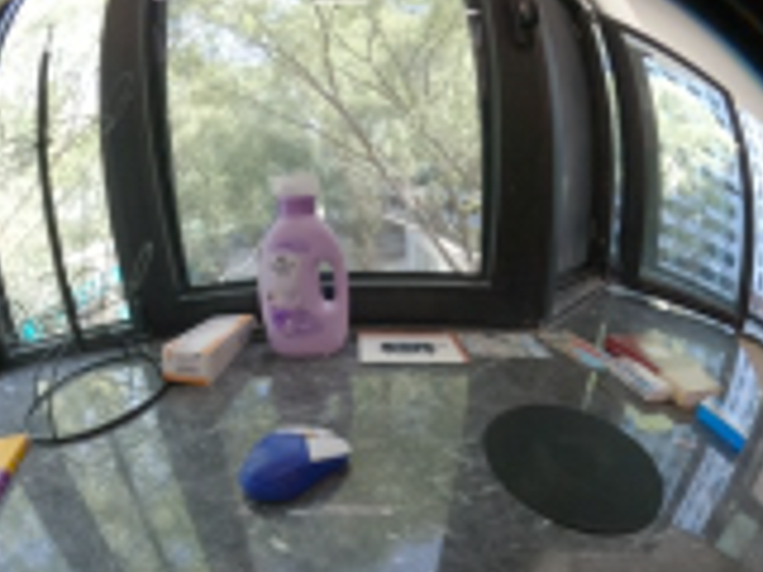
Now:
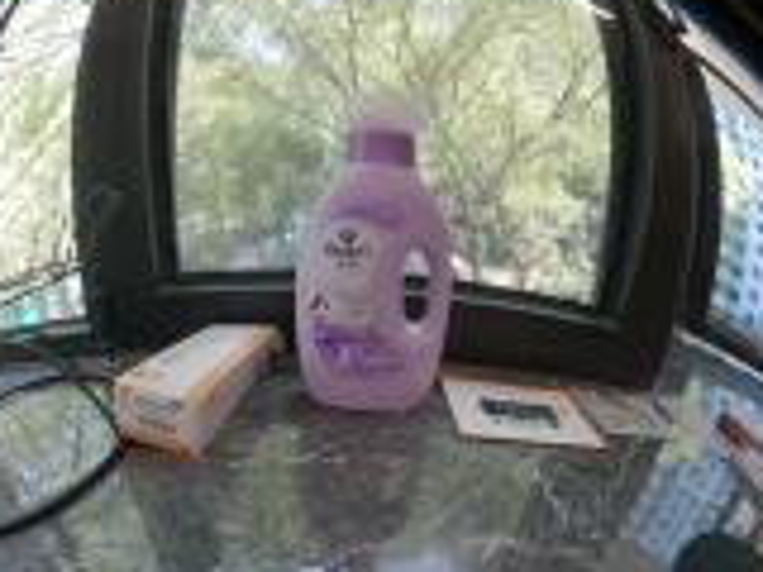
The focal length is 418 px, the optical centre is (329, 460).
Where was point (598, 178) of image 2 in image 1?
[469, 179]
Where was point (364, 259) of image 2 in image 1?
[292, 270]
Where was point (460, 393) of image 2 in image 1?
[369, 340]
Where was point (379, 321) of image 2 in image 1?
[305, 303]
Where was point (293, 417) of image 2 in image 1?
[265, 364]
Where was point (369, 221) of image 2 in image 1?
[291, 250]
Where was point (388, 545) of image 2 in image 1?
[305, 410]
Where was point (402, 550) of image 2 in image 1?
[312, 411]
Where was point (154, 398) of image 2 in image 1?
[185, 354]
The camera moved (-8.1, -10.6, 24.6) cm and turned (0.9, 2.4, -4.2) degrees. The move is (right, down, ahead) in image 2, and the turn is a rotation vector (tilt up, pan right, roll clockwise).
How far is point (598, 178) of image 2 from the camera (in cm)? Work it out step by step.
Same point in image 1: (469, 179)
Lens distortion: too large to triangulate
Depth: about 33.4 cm
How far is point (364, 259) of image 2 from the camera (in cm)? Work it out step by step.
Same point in image 1: (292, 270)
Lens distortion: too large to triangulate
Depth: about 28.6 cm
